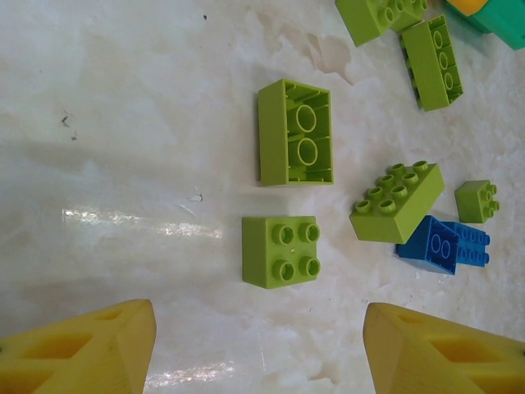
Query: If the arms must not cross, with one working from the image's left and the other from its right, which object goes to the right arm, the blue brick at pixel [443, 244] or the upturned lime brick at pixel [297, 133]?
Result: the blue brick
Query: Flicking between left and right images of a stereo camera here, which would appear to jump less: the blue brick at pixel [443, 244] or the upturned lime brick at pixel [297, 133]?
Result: the blue brick
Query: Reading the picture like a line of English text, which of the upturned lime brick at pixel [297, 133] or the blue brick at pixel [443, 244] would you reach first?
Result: the upturned lime brick
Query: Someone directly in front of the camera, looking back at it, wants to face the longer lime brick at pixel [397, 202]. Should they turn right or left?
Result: left
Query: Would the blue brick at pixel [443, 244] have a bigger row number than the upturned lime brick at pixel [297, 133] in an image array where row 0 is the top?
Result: yes
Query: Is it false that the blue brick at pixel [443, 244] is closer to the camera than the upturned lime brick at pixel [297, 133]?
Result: yes
